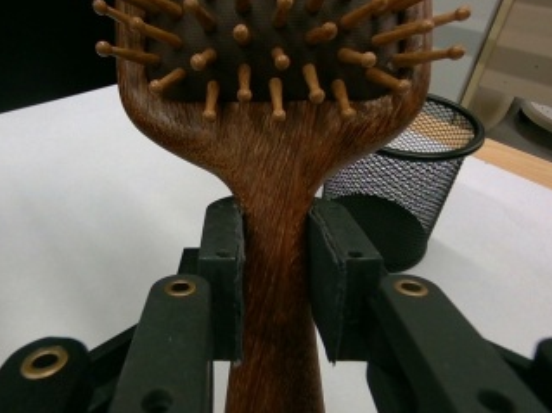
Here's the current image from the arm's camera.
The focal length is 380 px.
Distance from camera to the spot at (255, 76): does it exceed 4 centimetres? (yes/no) Yes
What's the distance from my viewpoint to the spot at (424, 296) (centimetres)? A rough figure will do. 7 centimetres
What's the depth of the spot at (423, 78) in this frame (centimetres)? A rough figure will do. 9 centimetres
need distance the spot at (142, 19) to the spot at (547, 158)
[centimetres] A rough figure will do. 187 centimetres
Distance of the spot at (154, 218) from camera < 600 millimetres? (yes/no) Yes
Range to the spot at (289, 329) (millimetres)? 90 millimetres
